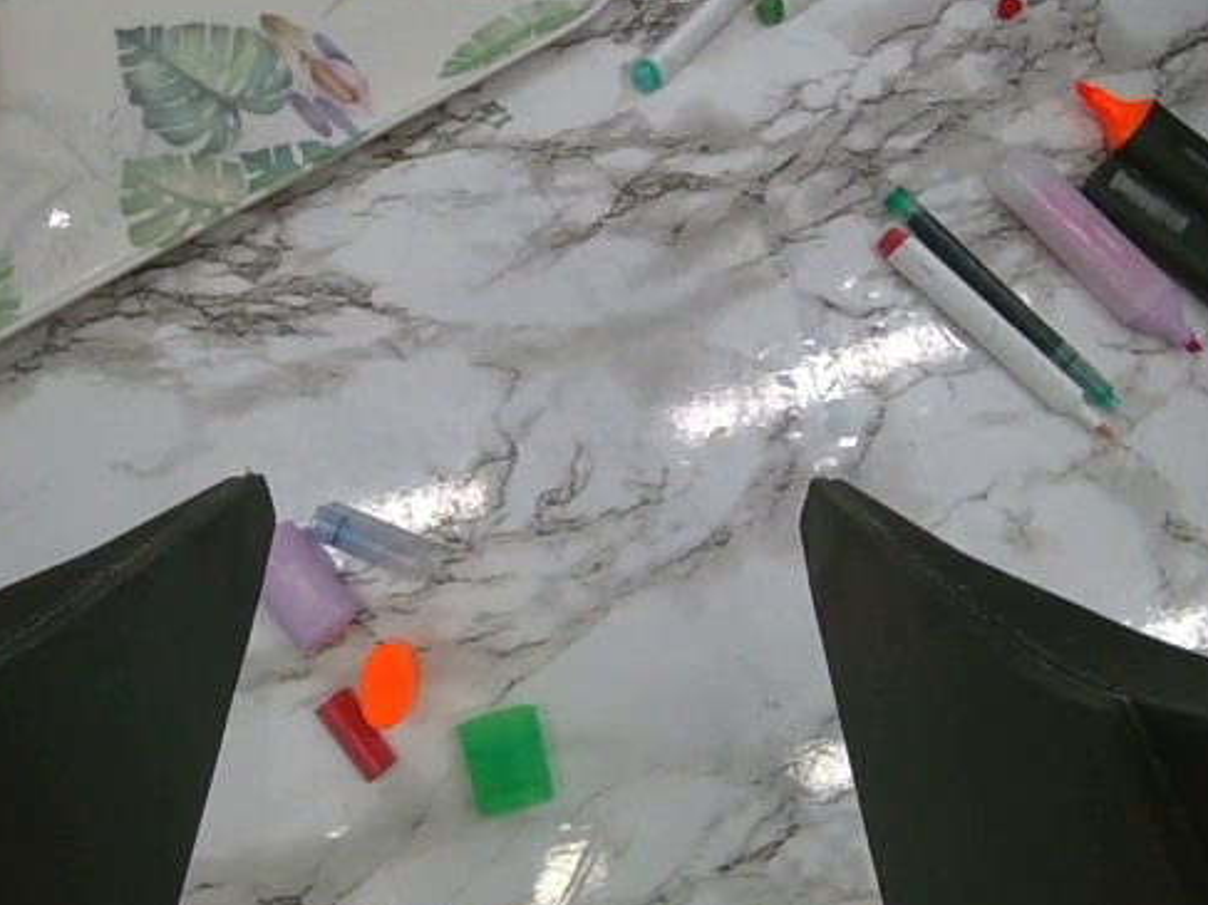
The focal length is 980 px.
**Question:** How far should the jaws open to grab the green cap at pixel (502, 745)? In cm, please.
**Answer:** That'd be about 2.7 cm.

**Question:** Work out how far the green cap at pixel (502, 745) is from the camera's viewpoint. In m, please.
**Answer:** Looks like 0.317 m.

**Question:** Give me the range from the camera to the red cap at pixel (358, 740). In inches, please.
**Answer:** 12.5 in or so.

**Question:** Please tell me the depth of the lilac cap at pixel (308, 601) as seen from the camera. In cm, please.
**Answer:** 31.8 cm.

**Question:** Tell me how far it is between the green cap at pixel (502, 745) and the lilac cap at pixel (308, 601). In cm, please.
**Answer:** Just about 7.9 cm.

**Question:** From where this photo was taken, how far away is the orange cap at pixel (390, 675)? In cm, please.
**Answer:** Estimated at 31.9 cm.

